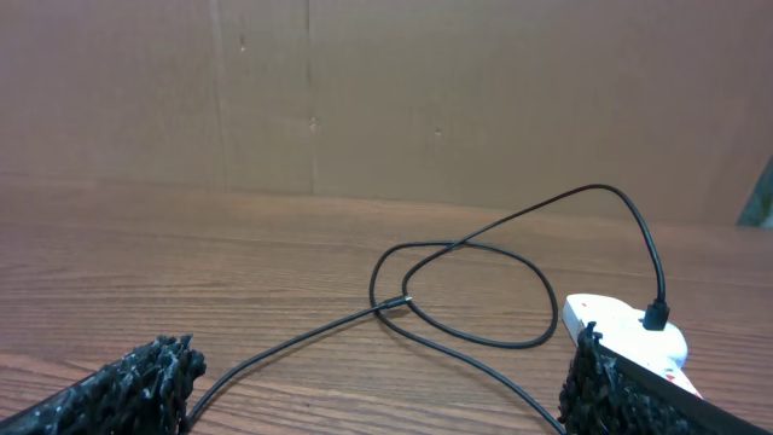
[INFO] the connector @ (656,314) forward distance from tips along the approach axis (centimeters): 15.8
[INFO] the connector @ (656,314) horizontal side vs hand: right
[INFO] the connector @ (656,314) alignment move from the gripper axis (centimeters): 19.9 to the right; 11.2 down
